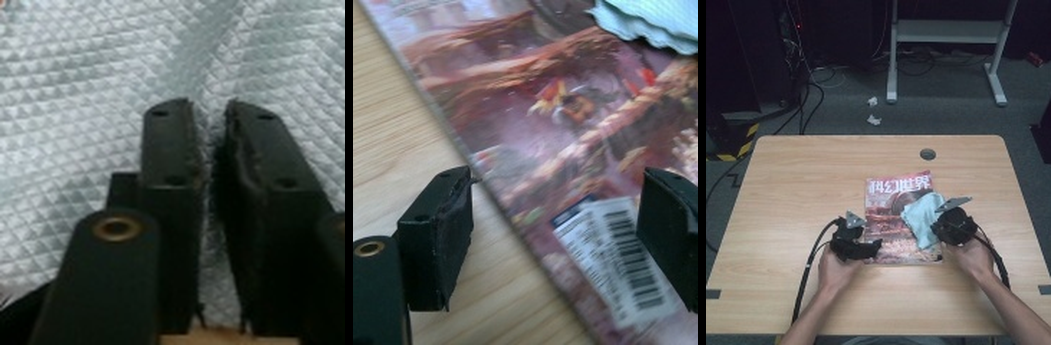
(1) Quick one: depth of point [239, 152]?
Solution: 8.6cm
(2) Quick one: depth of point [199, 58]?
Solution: 10.2cm
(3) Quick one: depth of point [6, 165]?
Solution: 9.9cm
